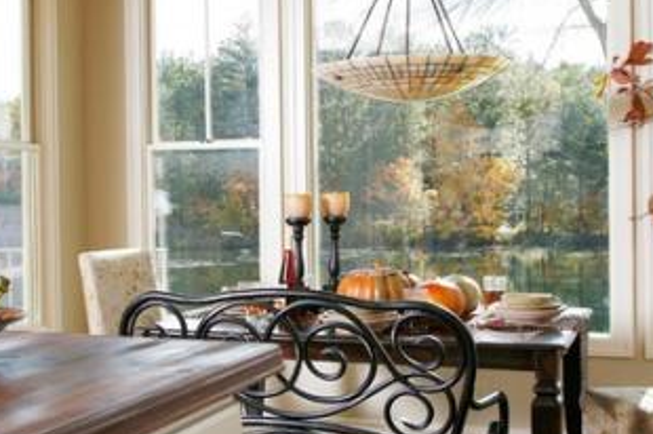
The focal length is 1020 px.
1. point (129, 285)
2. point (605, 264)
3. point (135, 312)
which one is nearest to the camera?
point (135, 312)

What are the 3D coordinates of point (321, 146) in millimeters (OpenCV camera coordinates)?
(-27, -344, 4981)

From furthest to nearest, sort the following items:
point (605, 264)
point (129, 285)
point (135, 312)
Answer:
point (605, 264)
point (129, 285)
point (135, 312)

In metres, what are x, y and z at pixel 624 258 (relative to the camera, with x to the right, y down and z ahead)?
(1.28, 0.18, 4.49)

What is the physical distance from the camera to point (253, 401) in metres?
2.92

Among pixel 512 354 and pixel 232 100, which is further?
pixel 232 100

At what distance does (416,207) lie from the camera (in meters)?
4.82

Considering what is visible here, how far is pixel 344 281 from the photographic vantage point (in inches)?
134

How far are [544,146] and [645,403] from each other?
1551 mm

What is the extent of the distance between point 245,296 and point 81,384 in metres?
1.14

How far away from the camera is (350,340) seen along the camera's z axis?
312 centimetres

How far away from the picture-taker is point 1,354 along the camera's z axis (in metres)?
1.94

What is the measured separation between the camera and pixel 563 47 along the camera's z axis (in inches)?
182

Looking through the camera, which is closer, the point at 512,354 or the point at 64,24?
the point at 512,354

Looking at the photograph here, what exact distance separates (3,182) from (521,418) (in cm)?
262

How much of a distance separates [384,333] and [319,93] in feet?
6.71

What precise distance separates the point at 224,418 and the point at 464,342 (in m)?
0.86

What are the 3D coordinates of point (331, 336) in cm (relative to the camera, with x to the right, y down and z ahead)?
(1, 36, 313)

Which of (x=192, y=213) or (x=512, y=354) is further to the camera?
(x=192, y=213)

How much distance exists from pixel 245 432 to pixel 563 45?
255 cm

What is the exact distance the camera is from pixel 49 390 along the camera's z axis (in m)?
1.58

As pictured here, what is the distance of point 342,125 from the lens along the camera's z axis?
4947 mm

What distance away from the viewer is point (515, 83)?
4.68 m
